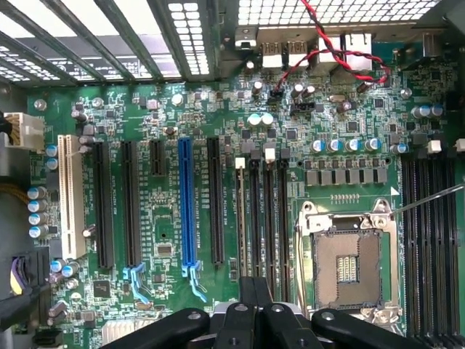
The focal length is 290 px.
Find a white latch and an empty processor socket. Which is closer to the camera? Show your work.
White latch: pixel (240, 163), depth ~ 19.2 cm
Empty processor socket: pixel (348, 264), depth ~ 21.4 cm
Compare the depths: 19.2 < 21.4
Closer to the camera: white latch
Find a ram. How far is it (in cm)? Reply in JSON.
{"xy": [240, 219], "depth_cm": 21.2}
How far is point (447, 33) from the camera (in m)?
0.190
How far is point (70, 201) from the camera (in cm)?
19.5
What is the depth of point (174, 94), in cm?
21.2
